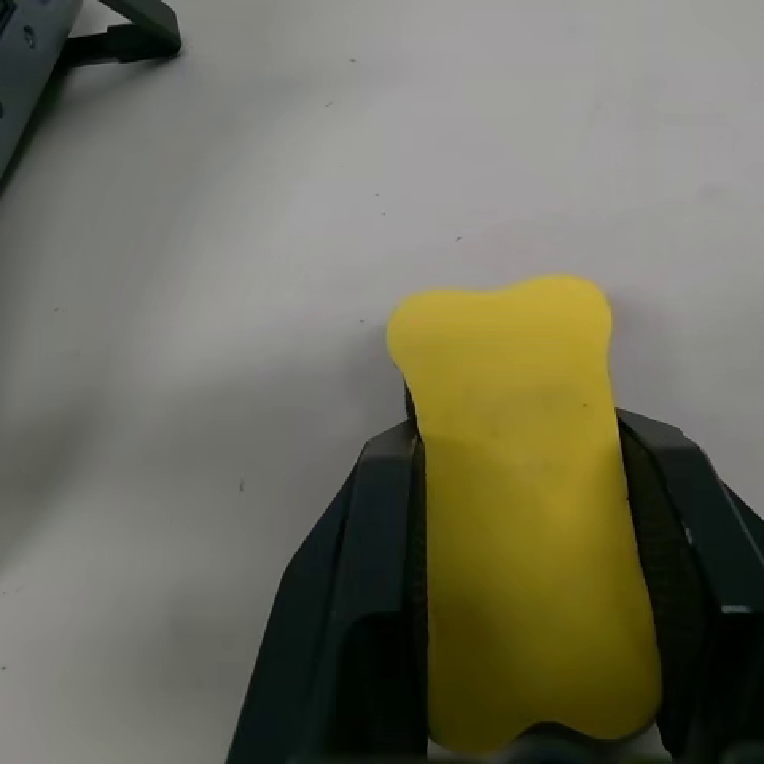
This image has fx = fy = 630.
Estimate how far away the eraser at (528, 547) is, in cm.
9.1
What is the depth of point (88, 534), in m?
0.11
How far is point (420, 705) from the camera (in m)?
0.07
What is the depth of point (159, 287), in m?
0.14
